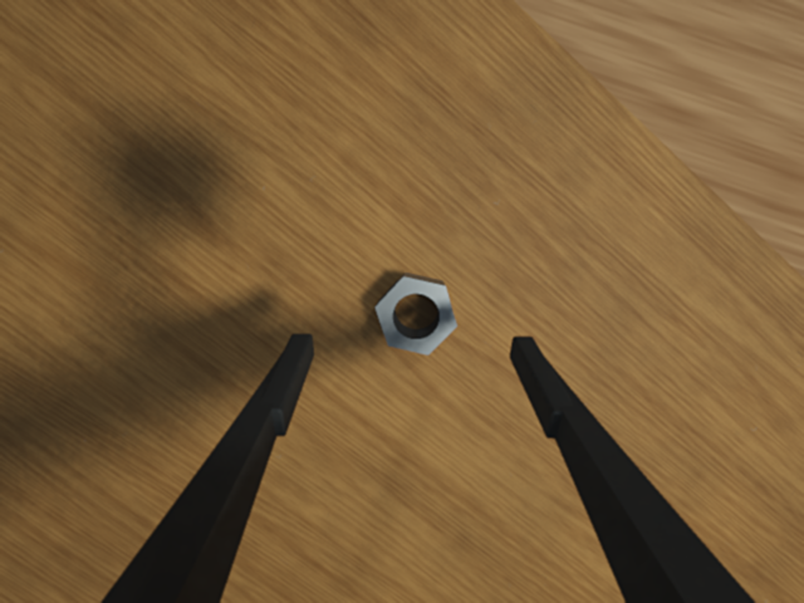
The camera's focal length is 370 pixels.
> Please say whether the spot at (15,229) lies to the right of the robot's hand. (Y/N)
N
> lateral offset of the spot at (351,305) from the gripper fingers? (Unit: cm) Round it. Tell me briefly.
Looks like 3 centimetres to the left.
> please estimate depth for the nut at (407,334)
(Unit: cm) Round it. Tell me briefly.
Around 17 centimetres.
> How much further along its pointing direction must the tool tip go to reach the level of the spot at (77,314)? (Unit: cm) Round it. Tell me briefly.
I'd say 6 centimetres.
> Identify whether the spot at (77,314) is left or right of the gripper in the image. Tell me briefly.
For the spot at (77,314), it's left.
> Follow the gripper's pointing line: does it get within 0.9 centimetres of the nut at (407,334)? (Y/N)
N
